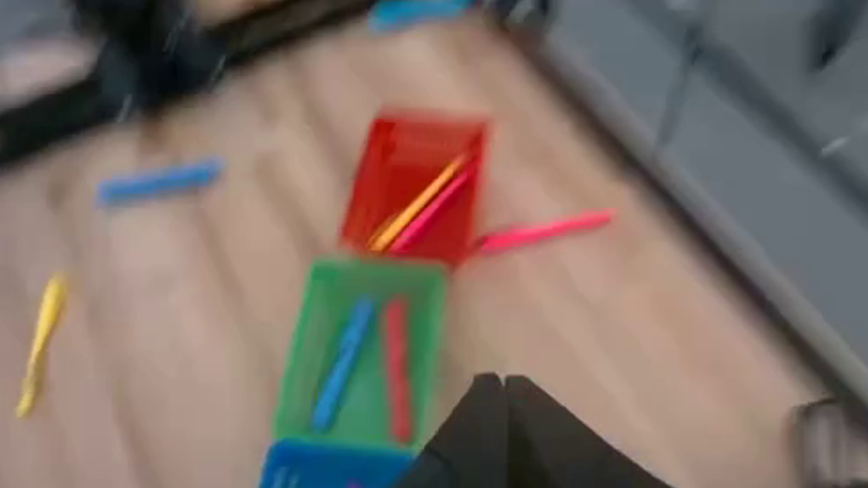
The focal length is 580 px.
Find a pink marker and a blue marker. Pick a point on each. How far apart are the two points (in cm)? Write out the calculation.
Pink marker: pixel (520, 236), depth ≈ 54.4 cm
Blue marker: pixel (155, 183), depth ≈ 58.7 cm
Difference across the image ≈ 37.4 cm
Depth difference = 58.7 − 54.4 = 4.3 cm
Total distance = √(difference across the image² + depth difference²) = √(37.4² + 4.3²) = 37.6 cm
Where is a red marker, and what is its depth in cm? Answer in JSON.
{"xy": [394, 311], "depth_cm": 51.0}
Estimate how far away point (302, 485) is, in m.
0.46
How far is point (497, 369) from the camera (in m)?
0.49
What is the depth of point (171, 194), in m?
0.59
